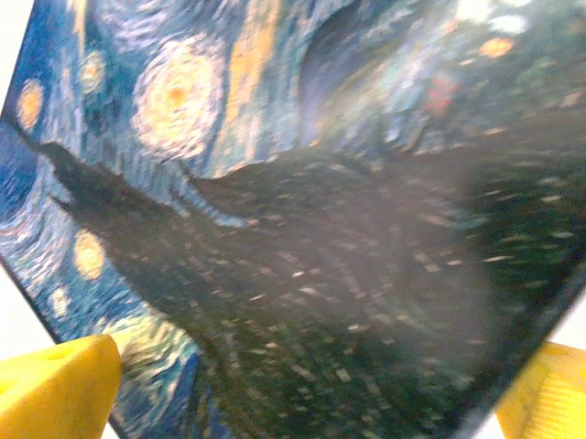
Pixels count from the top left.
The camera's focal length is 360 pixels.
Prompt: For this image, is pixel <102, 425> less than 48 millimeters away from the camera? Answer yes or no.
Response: no

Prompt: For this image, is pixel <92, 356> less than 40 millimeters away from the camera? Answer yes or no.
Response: no

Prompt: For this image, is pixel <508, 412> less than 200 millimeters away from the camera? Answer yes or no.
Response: yes

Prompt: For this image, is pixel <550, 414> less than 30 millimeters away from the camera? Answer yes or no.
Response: no

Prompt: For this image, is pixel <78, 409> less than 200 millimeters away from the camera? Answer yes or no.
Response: yes

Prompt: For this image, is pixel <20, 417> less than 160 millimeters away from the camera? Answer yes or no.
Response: yes

